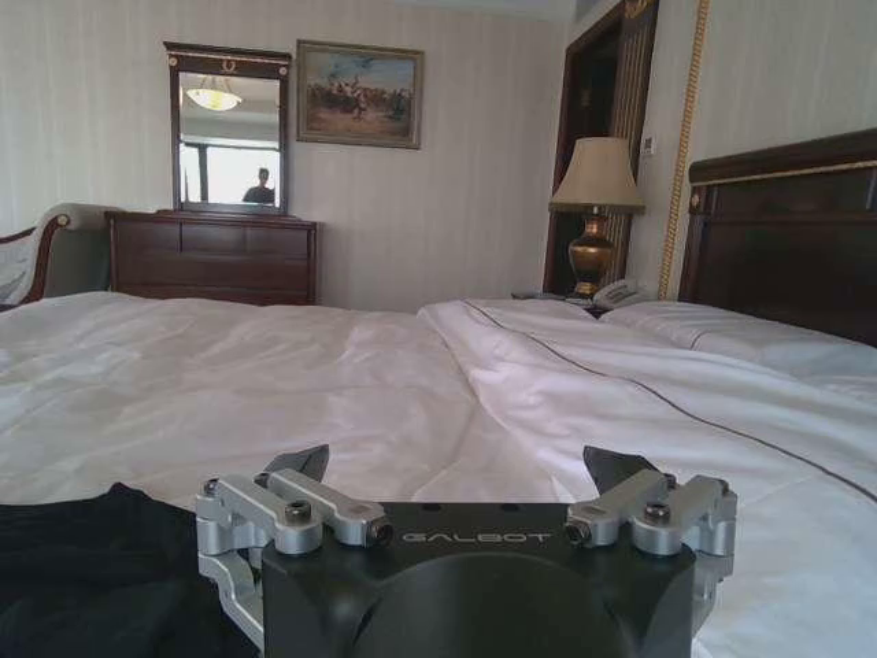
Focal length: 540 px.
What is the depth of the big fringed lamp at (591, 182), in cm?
243.7
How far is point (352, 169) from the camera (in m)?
3.499
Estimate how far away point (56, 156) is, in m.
3.264
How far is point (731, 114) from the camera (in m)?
1.886
